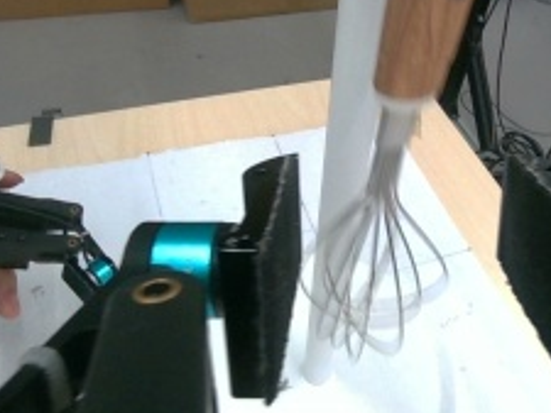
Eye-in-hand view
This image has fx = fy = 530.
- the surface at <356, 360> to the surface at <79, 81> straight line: 148 cm
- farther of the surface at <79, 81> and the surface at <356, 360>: the surface at <79, 81>
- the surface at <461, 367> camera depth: 40 cm
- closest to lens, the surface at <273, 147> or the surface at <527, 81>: the surface at <273, 147>
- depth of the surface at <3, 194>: 33 cm
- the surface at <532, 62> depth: 180 cm
